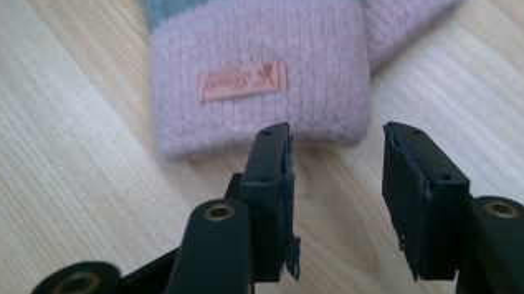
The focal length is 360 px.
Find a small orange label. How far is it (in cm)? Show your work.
Location: (242, 81)
Edges: (200, 87), (287, 74)
Apparent size = √((287 - 200)² + (87 - 74)²) = 88 px
Actual size ≈ 3.3 cm
Depth = focal length × actual size / apparent size = 360 × 3.3 / 88 = 13.5 cm
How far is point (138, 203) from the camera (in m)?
0.136
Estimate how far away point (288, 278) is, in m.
0.128
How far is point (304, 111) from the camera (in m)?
0.128
